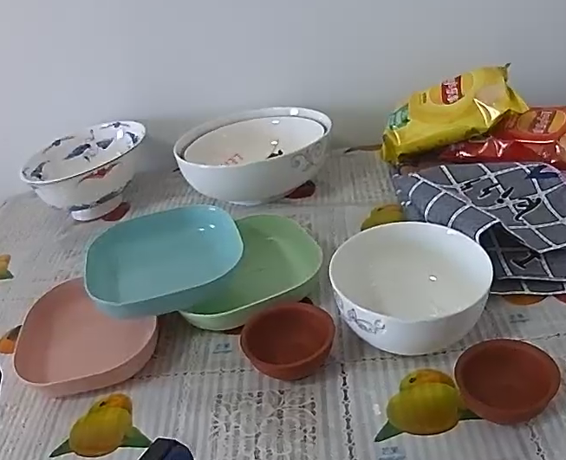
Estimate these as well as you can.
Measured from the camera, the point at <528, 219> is 48.1 cm away.
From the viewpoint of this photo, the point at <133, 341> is 44.4 cm away.
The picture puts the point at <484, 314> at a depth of 41.5 cm.
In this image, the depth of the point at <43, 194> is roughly 63.3 cm.
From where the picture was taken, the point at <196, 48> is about 72.4 cm away.
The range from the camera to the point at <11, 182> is 81.8 cm.
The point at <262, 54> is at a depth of 72.6 cm.
